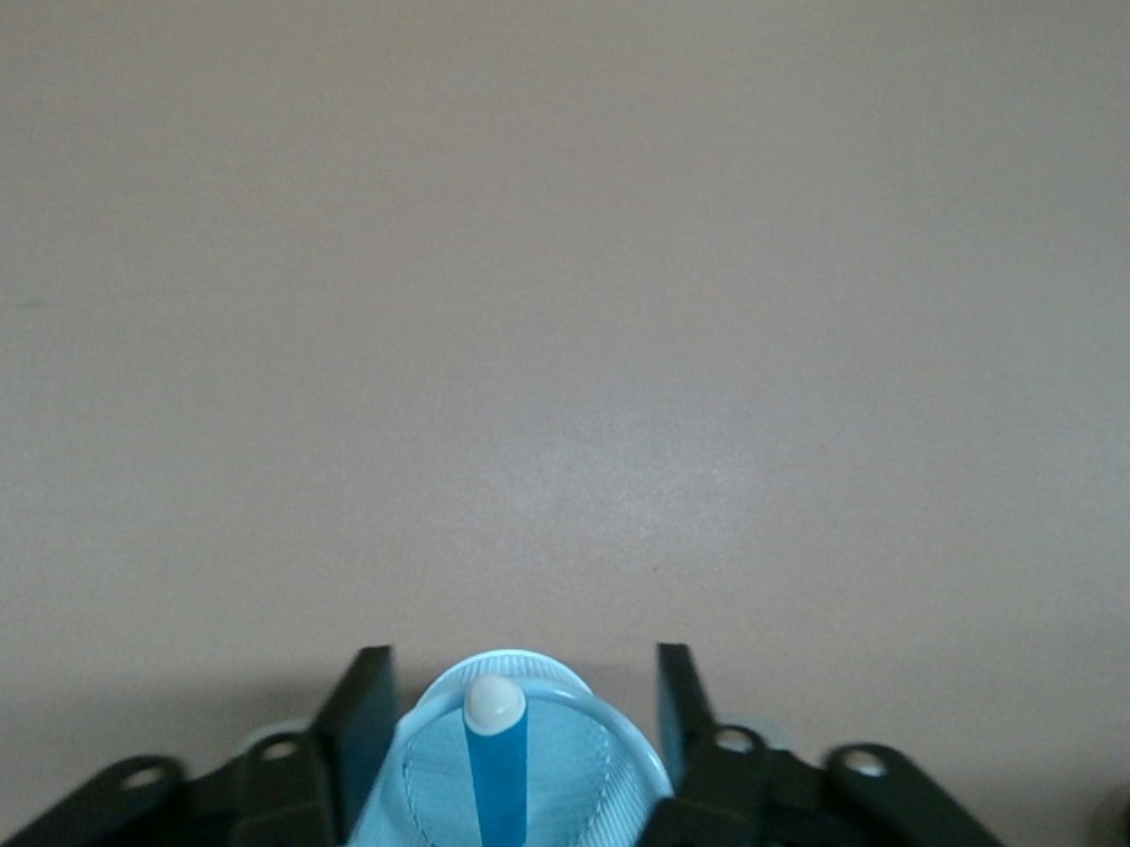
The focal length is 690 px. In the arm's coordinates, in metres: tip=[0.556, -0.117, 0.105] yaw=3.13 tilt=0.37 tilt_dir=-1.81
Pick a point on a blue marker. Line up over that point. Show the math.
Blue marker: at (497, 777)
Spot straight below the gripper: (523, 671)
Gap right in the image ~ -0.007 m
Gap up in the image ~ -0.028 m
Image right, in the arm's axes = (cos(yaw), sin(yaw)) = (cos(3.13), sin(3.13)) = (-1.000, 0.012)
Image up, in the arm's axes = (-sin(yaw), cos(yaw)) = (-0.012, -1.000)
Move = gap right * image right + gap up * image up = -0.007 * (-1.000, 0.012) + (-0.028) * (-0.012, -1.000) = (0.007, 0.028) m
Goal = tip + move = (0.556, -0.117) + (0.007, 0.028) = (0.563, -0.089) m
Length of the move = sqrt(0.007**2 + 0.028**2) = 0.029 m
Lined up already (within 0.02 m)? 0.029 >= 0.02, so no
